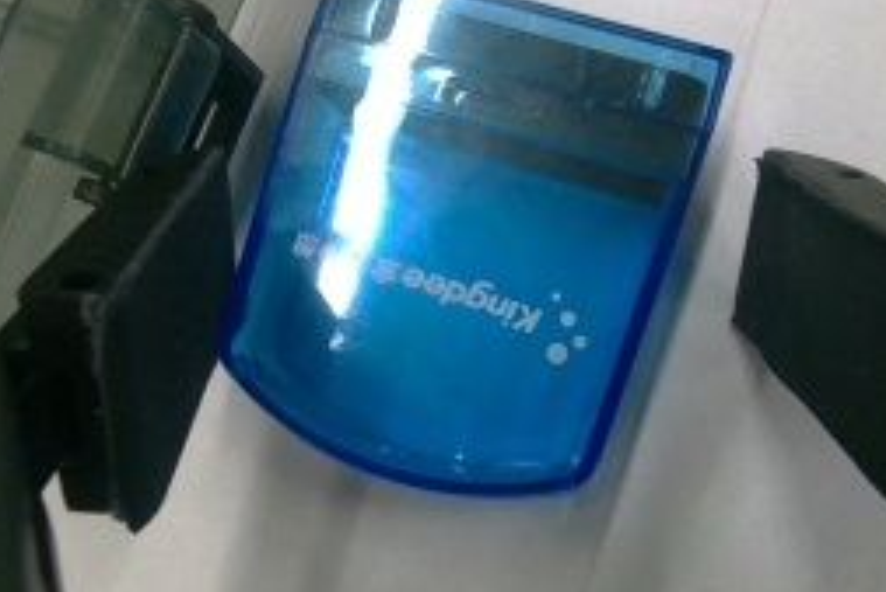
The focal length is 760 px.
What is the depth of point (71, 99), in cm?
8.0
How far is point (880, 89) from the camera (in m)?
0.106
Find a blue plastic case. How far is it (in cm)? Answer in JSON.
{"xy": [499, 120], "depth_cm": 9.0}
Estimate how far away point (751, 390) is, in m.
0.102
